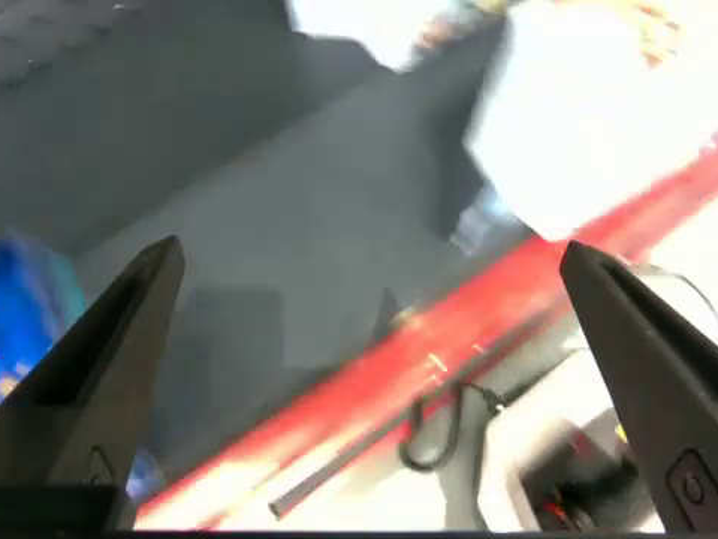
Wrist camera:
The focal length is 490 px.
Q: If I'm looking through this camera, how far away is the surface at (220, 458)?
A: Around 0.252 m.
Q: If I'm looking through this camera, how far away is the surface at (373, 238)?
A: Around 0.284 m.
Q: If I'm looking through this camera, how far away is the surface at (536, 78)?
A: Around 0.201 m.
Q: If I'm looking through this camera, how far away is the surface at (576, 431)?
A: Around 0.947 m.
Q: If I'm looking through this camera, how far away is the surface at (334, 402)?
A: Around 0.266 m.
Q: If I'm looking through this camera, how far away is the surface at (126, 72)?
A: Around 0.329 m.
